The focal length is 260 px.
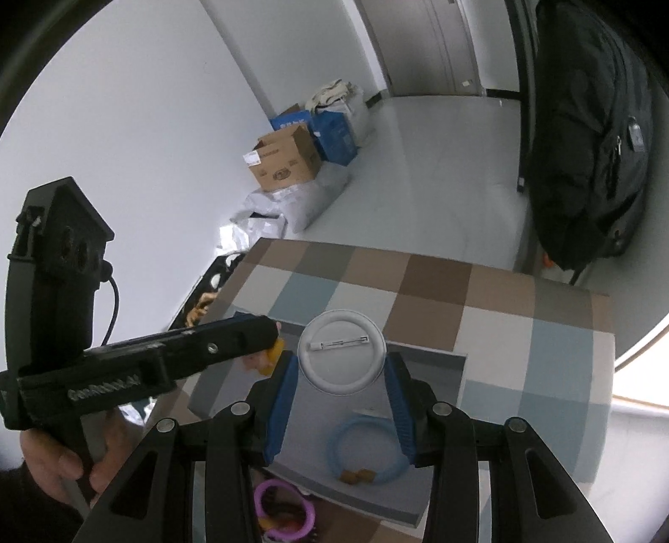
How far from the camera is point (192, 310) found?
888mm

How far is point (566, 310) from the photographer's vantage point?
155 mm

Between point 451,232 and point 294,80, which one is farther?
point 294,80

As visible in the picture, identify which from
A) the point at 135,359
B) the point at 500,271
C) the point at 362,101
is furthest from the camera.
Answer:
the point at 362,101

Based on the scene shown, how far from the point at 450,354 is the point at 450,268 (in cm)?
12.5

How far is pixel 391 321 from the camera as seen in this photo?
0.219 meters

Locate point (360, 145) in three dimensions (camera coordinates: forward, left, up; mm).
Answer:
(1375, -143, 729)

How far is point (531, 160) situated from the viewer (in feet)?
1.192

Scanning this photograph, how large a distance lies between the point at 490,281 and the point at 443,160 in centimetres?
109.7

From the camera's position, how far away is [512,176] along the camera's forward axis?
866 mm

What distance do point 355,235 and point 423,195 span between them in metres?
0.325

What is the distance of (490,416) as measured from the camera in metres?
0.138

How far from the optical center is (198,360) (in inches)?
3.96

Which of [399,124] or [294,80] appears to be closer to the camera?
[294,80]

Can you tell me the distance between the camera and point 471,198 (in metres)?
0.866

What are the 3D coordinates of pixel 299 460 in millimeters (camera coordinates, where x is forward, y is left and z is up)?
(163, 29, -147)

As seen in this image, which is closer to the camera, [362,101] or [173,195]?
[173,195]

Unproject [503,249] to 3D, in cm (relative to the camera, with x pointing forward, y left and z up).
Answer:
(68.2, -51.9, 7.8)

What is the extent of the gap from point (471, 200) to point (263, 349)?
962 mm

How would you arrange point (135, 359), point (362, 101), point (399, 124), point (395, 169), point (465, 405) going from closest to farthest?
point (135, 359), point (465, 405), point (395, 169), point (362, 101), point (399, 124)

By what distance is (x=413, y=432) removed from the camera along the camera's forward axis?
0.214 feet

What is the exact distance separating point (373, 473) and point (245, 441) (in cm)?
12.7
